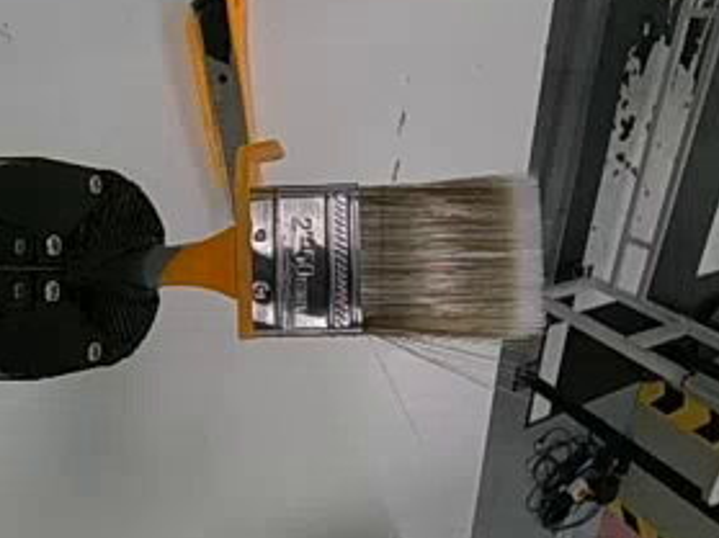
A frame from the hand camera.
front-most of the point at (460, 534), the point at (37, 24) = point at (37, 24)
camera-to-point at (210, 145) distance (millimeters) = 344
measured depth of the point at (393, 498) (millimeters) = 578
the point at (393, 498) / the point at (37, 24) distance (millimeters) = 511
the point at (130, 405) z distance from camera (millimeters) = 386
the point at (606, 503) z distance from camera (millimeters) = 2486
